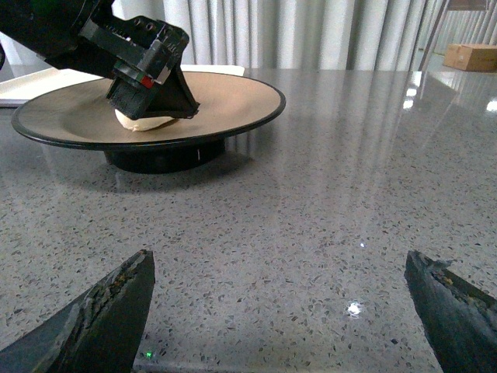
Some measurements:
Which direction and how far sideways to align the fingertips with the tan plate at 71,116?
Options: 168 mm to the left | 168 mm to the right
168 mm to the left
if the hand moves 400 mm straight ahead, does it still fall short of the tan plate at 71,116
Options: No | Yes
No
